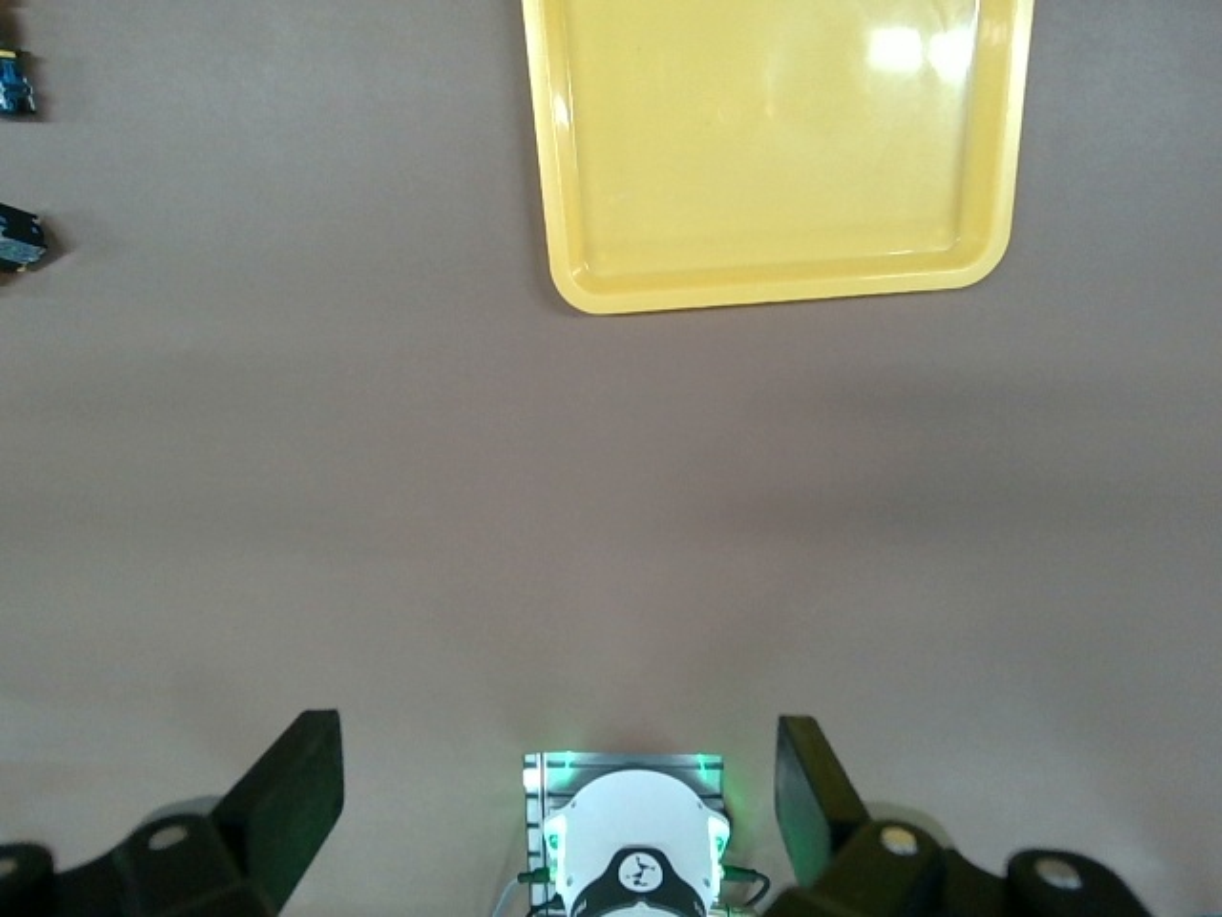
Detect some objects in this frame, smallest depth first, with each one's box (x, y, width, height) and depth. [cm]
small toy car: [0, 204, 48, 69]; 52.8 cm
yellow plastic tray: [523, 0, 510, 313]; 53.5 cm

